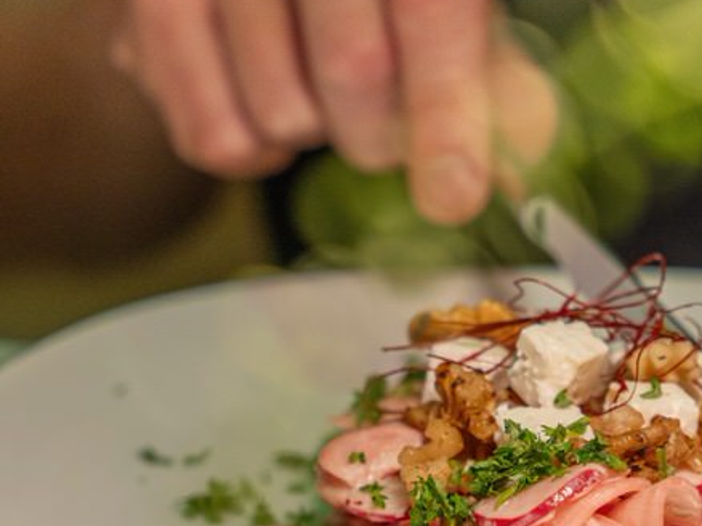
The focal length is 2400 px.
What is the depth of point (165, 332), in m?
0.642
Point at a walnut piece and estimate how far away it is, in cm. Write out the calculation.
Position in the image: (468, 323)
Edges: (411, 324), (523, 321)
Size in the image = √((523 − 411)² + (324 − 321)²) = 112 px
Real size ≈ 2.7 cm
Depth = focal length × real size / size in the image = 2400 × 2.7 / 112 = 57.9 cm
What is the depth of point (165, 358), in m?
0.631
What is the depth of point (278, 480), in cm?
57.8
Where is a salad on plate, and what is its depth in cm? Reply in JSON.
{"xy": [590, 505], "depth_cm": 49.6}
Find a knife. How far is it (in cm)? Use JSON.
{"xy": [616, 275], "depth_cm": 61.8}
